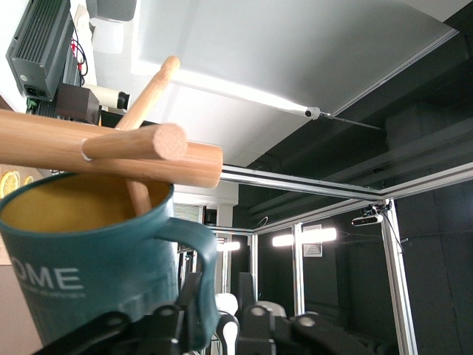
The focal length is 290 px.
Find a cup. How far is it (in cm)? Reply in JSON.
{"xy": [89, 259], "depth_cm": 11.4}
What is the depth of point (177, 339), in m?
0.099
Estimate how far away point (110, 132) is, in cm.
13.9
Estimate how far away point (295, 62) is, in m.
3.125
